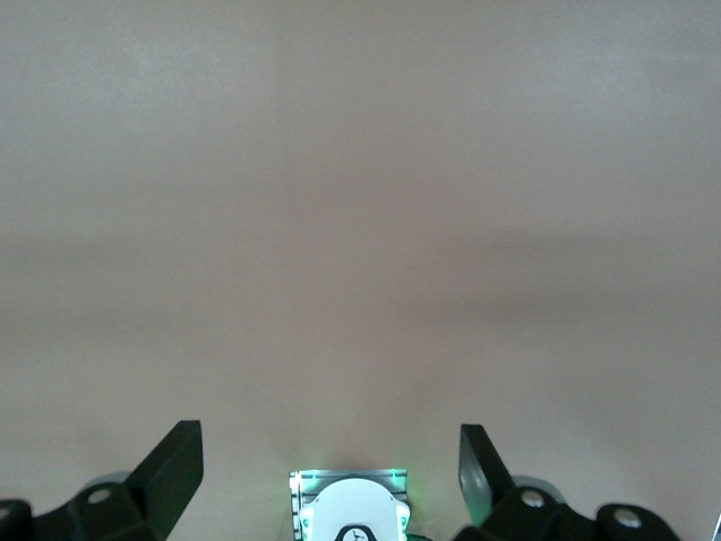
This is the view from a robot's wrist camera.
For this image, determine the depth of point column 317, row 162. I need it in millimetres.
Estimated at 574 millimetres.
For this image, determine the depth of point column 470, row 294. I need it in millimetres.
Estimated at 635 millimetres.
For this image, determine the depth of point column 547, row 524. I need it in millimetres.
Estimated at 95 millimetres.
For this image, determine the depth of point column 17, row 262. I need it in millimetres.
Estimated at 606 millimetres.
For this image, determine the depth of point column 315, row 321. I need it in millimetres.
Estimated at 644 millimetres.
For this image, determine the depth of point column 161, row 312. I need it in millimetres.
Estimated at 635 millimetres.
